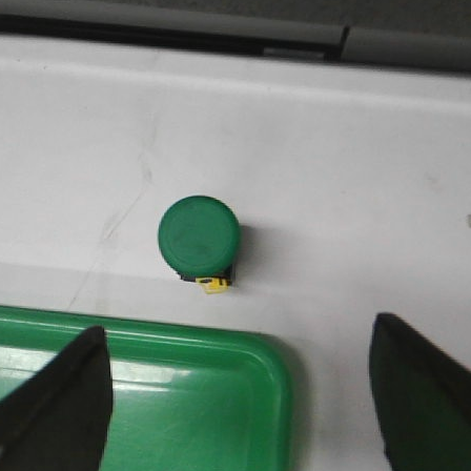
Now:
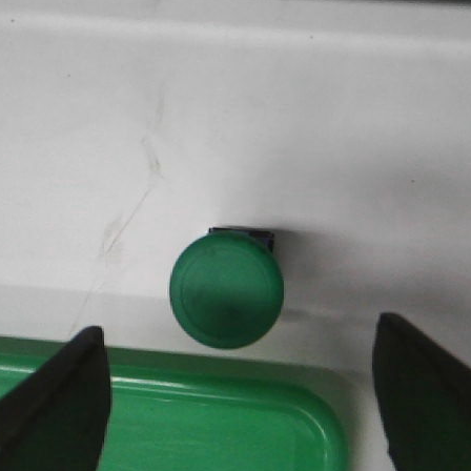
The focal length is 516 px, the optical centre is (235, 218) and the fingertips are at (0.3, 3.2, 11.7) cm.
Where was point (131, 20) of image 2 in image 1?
[135, 71]
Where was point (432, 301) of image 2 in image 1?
[360, 282]
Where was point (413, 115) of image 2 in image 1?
[344, 145]
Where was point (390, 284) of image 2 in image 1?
[328, 268]
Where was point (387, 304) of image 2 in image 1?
[326, 284]
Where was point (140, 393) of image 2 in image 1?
[126, 342]
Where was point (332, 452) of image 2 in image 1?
[280, 390]
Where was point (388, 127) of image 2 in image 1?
[326, 153]
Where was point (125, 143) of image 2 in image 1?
[125, 158]
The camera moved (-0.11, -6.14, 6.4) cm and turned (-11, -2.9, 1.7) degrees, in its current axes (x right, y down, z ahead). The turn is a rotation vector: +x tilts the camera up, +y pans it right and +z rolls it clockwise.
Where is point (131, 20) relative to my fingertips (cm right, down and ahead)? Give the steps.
In image 1: (135, 71)
Lens distortion: small
With the camera's turn undone = (135, 71) rotated by (11, 2.9, -1.7) degrees = (149, -39)
Shift in y = -39 − 20 = -59 px
Pixels from centre = -39 − 218 = -257 px
Depth = (focal length × move down − pixels from centre × move ahead) ÷ shift = (516 × (-6.14) − (-257) × 6.4) ÷ (-59) = (-3168.24 − (-1644.8)) ÷ (-59) = -1523.44 ÷ (-59) = 25.8 cm
Right of the camera ≈ -5.1 cm
Down from the camera ≈ -9.8 cm
Offset = (right, down, depth) − fingertips = (-5.1, -9.8, 25.8) − (0.3, 3.2, 11.7) = (-5.4, -13.0, 14.1) cm
Between the fingers? no
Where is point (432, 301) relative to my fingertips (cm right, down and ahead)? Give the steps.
In image 1: (360, 282)
Lens distortion: small
With the camera's turn undone = (360, 282) rotated by (11, 2.9, -1.7) degrees = (388, 179)
Shift in y = 179 − 301 = -122 px
Pixels from centre = 179 − 218 = -39 px
Depth = (focal length × move down − pixels from centre × move ahead) ÷ shift = (516 × (-6.14) − (-39) × 6.4) ÷ (-122) = (-3168.24 − (-249.6)) ÷ (-122) = -2918.64 ÷ (-122) = 23.9 cm
Right of the camera = (x − centre x) × depth ÷ focal length = (432 − 235) × 23.9 ÷ 516 = 9.1 cm
Down from the camera = (y − centre y) × depth ÷ focal length = (301 − 218) × 23.9 ÷ 516 = 3.8 cm
Offset = (right, down, depth) − fingertips = (9.1, 3.8, 23.9) − (0.3, 3.2, 11.7) = (8.8, 0.6, 12.2) cm
Between the fingers? no
